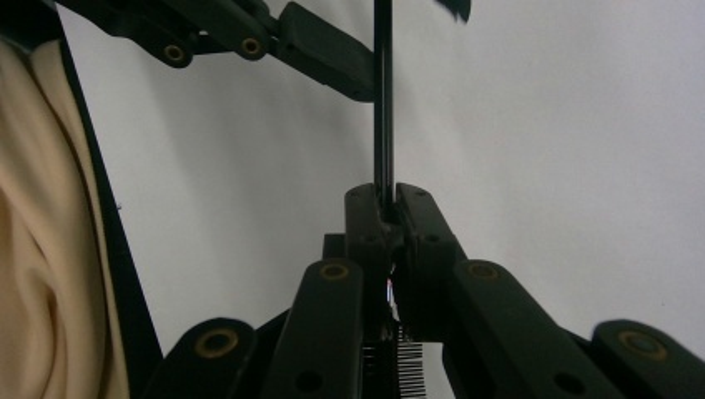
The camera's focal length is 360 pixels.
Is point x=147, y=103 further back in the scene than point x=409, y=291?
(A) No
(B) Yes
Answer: B
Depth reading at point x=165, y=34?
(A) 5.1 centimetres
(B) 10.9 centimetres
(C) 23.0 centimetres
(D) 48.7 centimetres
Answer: B
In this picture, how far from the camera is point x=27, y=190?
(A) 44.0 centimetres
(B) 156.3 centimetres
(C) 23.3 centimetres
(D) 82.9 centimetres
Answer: C
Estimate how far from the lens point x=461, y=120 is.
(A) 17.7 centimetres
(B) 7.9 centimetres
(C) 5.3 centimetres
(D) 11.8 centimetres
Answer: A
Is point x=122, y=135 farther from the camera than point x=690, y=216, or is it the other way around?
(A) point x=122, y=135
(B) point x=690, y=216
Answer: A
